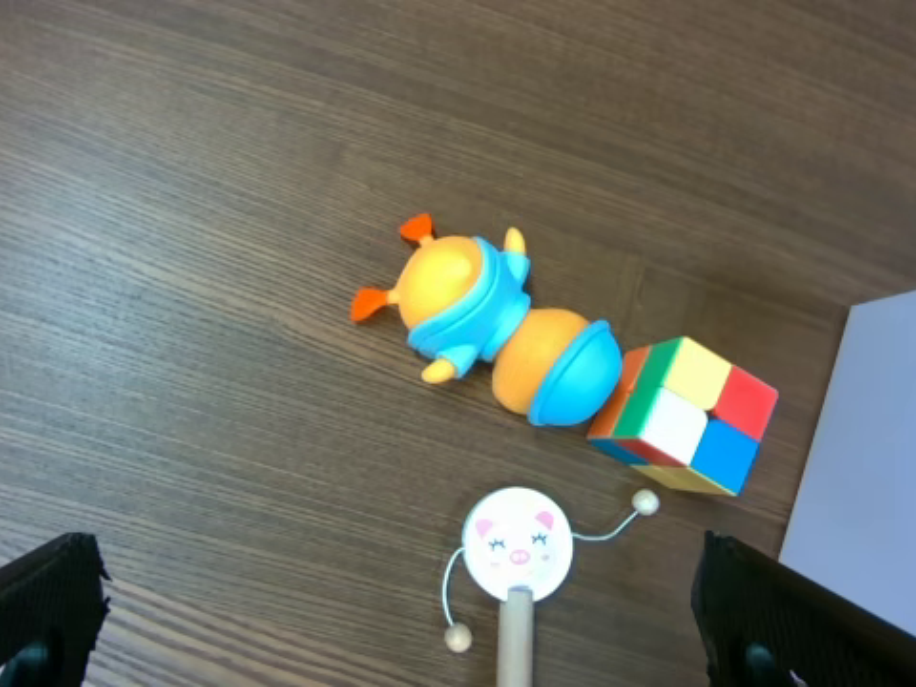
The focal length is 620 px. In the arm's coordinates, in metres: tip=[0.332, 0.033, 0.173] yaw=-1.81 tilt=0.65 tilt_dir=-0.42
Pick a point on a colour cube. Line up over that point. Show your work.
Colour cube: pixel (682, 418)
Spot straight below the gripper: (343, 494)
Error right in the picture: about 0.136 m
Error up in the picture: about 0.032 m
Picture right, in the arm's axes = (cos(yaw), sin(yaw)) = (cos(-1.81), sin(-1.81)) = (-0.237, -0.972)
Picture up, in the arm's axes = (-sin(yaw), cos(yaw)) = (0.972, -0.237)
Move = error right * picture right + error up * picture up = 0.136 * (-0.237, -0.972) + 0.032 * (0.972, -0.237) = (-0.001, -0.140) m
Target = tip + move = (0.332, 0.033) + (-0.001, -0.140) = (0.331, -0.107) m
Length of the move = sqrt((-0.001)^2 + (-0.140)^2) = 0.140 m
Lined up to begin with (within 0.02 m)? 0.140 >= 0.02, so no
